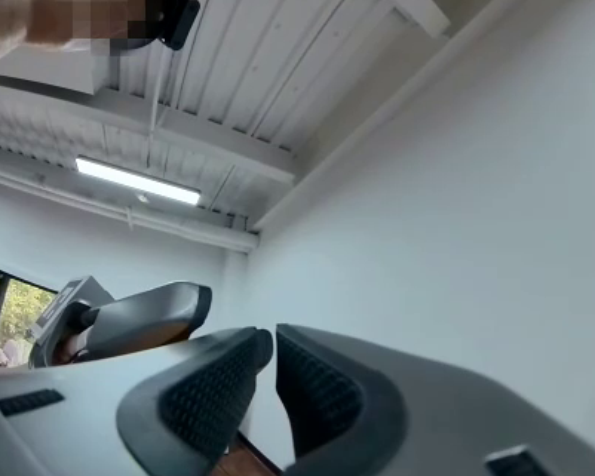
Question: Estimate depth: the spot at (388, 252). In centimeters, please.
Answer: 136.1 cm.

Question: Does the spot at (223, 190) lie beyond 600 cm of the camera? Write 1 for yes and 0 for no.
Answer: 0

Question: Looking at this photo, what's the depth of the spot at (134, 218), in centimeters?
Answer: 232.7 cm.

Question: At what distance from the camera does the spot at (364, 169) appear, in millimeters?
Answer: 1618 mm.

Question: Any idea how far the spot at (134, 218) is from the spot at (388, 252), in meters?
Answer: 2.762 m.

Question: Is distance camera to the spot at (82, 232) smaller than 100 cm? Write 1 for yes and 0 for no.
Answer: 0

